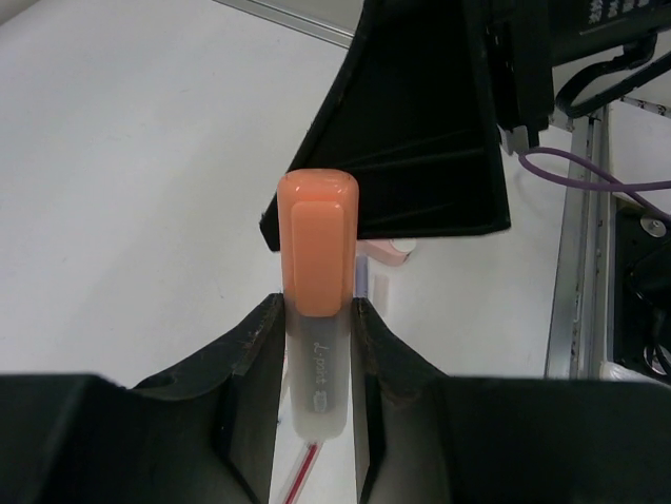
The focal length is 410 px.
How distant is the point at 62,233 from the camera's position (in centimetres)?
36.5

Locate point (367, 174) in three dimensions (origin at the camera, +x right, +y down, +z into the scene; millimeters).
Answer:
(9, -23, 123)

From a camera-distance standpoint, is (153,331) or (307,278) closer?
(307,278)

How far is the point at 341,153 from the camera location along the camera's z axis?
12.3 centimetres

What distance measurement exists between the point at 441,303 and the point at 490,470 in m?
0.365

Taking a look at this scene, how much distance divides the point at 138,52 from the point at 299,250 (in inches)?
19.68

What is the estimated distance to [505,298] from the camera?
394mm

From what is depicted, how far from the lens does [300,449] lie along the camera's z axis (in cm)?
30.4

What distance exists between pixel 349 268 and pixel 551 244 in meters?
0.379

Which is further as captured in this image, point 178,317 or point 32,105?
point 32,105

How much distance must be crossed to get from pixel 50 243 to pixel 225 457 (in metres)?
0.378

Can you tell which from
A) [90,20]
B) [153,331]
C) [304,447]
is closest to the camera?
[304,447]

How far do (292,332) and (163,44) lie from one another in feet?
1.661

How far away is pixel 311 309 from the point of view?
0.136 m

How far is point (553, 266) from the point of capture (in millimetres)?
422

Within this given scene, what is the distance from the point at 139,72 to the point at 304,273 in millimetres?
469

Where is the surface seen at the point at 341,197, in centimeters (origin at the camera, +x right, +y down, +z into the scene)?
(0.2, -1.5, 11.8)

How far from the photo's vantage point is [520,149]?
0.136m

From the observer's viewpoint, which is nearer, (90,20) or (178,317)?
(178,317)

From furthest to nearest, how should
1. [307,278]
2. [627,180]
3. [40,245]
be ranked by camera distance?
[627,180]
[40,245]
[307,278]

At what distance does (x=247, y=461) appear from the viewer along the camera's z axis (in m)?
0.081

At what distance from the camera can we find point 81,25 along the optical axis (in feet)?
1.666

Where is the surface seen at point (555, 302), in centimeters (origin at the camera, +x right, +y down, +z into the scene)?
(21.7, 4.9, 40.5)
